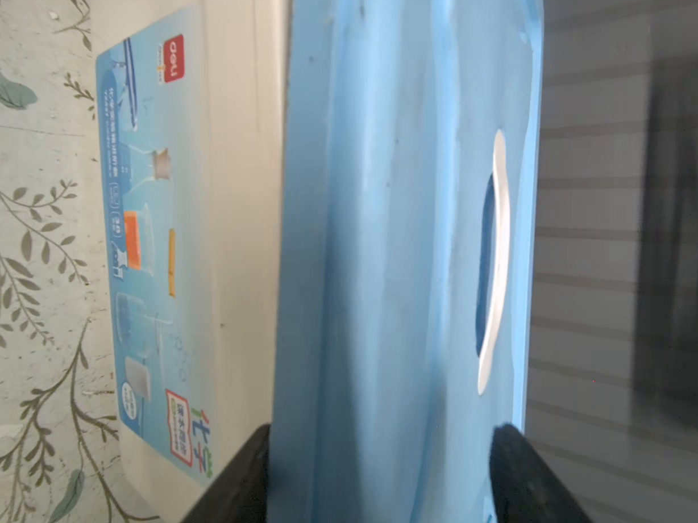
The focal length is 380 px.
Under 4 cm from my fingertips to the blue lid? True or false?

False

